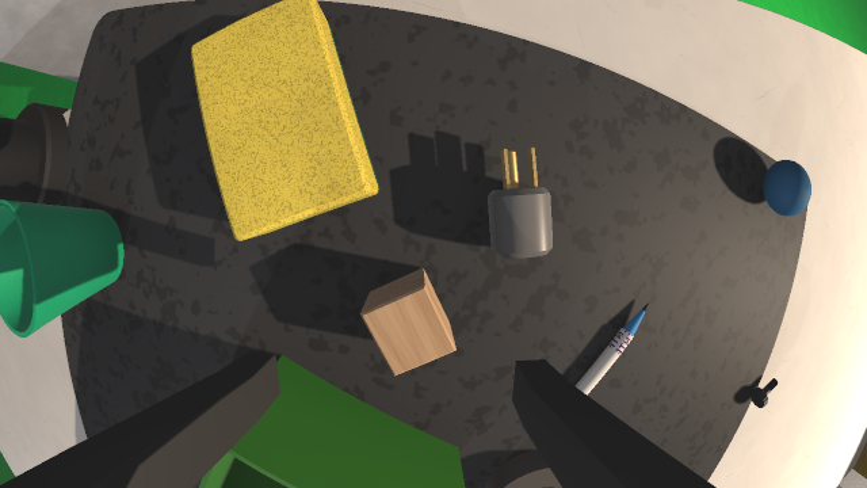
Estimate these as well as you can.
**Sideways and up-down adjustment to point the claw at the cup seen at (x=56, y=258), in cm?**
left: 17.1 / up: 3.5

**Sideways and up-down adjustment to point the claw at the block seen at (x=408, y=323), in cm?**
right: 0.3 / up: 0.6

**Sideways and up-down adjustment to point the claw at the bolt seen at (x=760, y=395), in cm?**
right: 28.7 / down: 9.2

**Sideways and up-down adjustment to point the claw at the sponge seen at (x=281, y=119), in cm?**
left: 4.7 / up: 8.8

**Sideways and up-down adjustment to point the claw at the plug seen at (x=519, y=213), in cm?**
right: 4.9 / up: 5.1

**Sideways and up-down adjustment to point the claw at the ball seen at (x=787, y=187), in cm?**
right: 24.4 / up: 7.4

